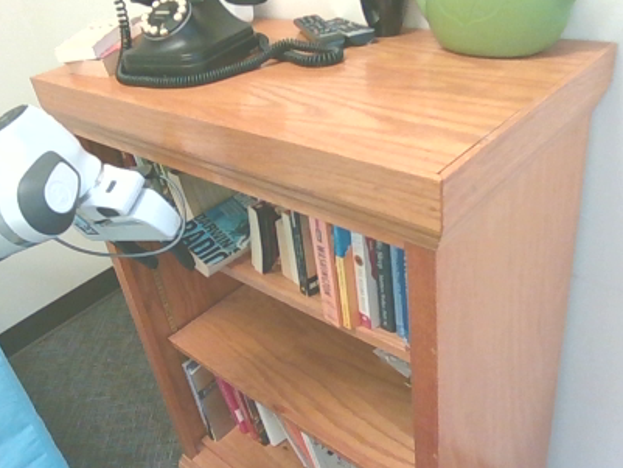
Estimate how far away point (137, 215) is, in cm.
82.6
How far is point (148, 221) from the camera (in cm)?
83.2
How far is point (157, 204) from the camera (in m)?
0.844
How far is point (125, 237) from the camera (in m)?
0.919
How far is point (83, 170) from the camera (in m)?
0.812
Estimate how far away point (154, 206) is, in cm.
84.0
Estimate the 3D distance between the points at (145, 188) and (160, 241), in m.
0.096
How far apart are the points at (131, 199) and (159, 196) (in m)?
0.044
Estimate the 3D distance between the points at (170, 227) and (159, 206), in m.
0.034
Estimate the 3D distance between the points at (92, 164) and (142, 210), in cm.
9.1
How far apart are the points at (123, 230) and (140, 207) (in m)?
0.087
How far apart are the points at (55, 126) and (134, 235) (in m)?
0.196
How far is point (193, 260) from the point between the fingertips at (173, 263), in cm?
4.9
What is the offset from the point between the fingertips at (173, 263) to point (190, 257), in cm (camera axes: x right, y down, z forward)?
3.4, -1.1, -4.0
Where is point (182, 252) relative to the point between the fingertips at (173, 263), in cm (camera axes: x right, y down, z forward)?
2.5, -1.9, -5.8
